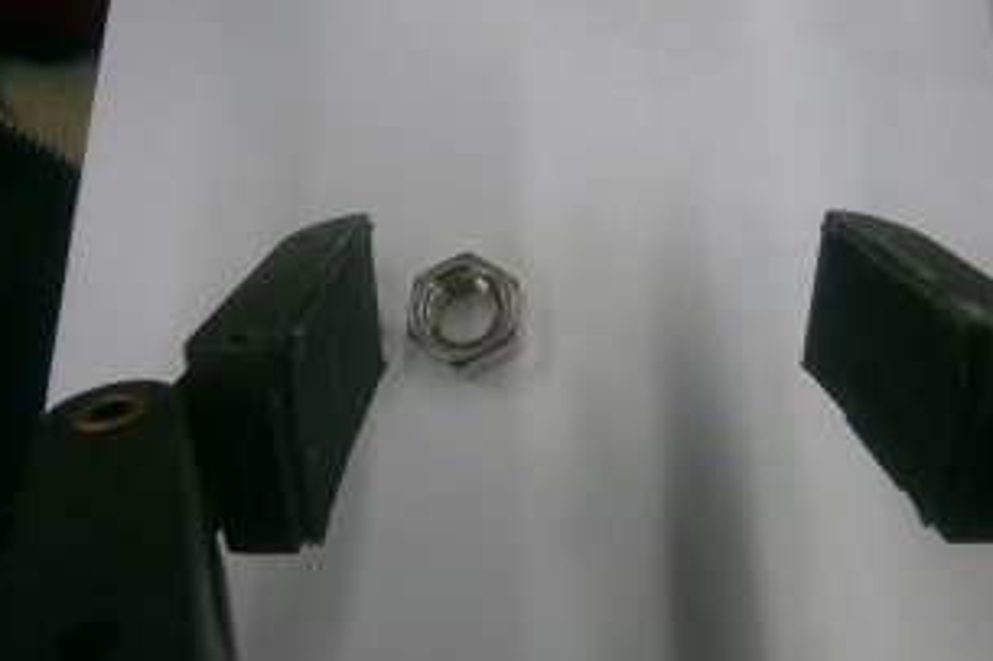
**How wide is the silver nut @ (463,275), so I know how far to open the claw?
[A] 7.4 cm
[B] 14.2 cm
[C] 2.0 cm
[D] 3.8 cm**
C

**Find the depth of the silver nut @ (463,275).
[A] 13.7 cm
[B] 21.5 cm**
A

